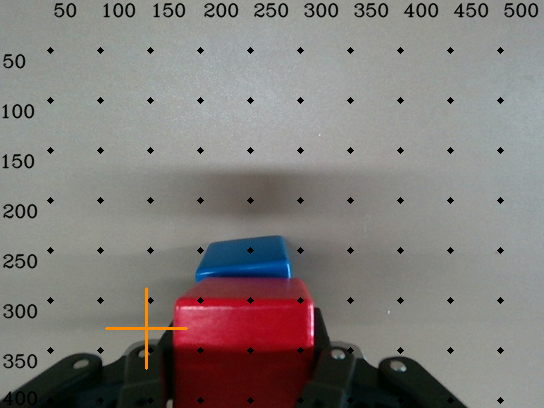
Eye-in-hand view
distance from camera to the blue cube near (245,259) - 180 mm.
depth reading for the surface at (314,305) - 227 mm.
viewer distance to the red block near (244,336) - 116 mm.
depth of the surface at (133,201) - 207 mm.
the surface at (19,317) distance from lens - 217 mm.
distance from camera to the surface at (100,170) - 202 mm.
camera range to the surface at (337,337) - 232 mm.
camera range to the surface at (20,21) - 185 mm.
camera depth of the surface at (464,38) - 199 mm.
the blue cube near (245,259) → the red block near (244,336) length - 66 mm.
